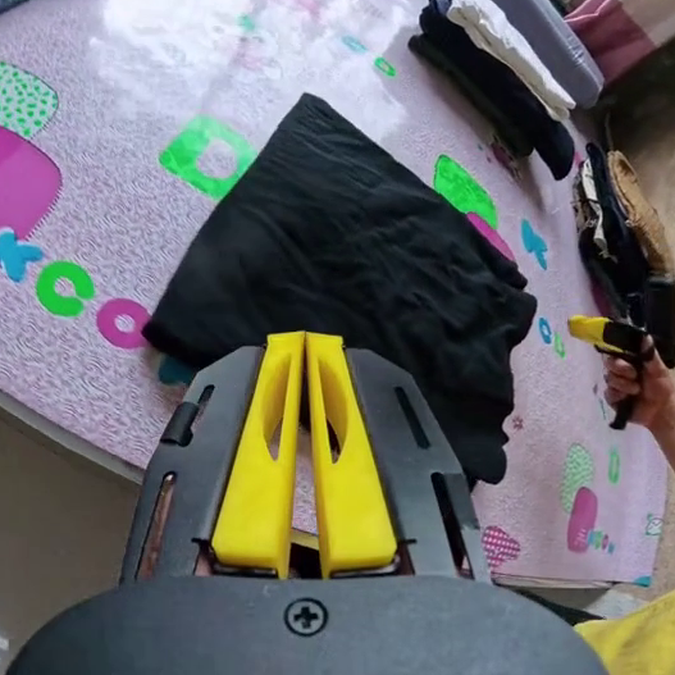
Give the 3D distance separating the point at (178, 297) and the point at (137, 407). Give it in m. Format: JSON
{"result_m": 0.084}
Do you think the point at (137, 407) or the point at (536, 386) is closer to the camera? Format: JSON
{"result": "point at (137, 407)"}
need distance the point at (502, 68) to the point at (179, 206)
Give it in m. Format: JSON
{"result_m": 0.629}
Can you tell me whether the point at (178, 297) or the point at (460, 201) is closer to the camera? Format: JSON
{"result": "point at (178, 297)"}
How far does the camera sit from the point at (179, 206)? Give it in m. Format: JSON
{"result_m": 0.273}
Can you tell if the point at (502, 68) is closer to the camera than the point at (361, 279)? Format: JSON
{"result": false}
